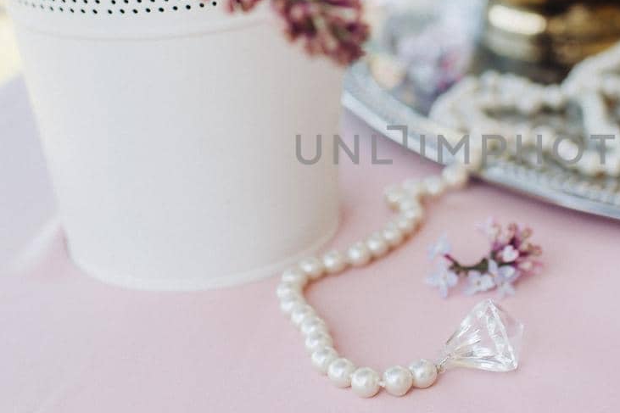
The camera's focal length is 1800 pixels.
- How much distance separates the camera from the pearl necklace at column 458, row 352?
- approximately 52.6 centimeters
- Along the viewing direction, how far away is the white metal vase at column 165, row 82?
- approximately 53.6 centimeters
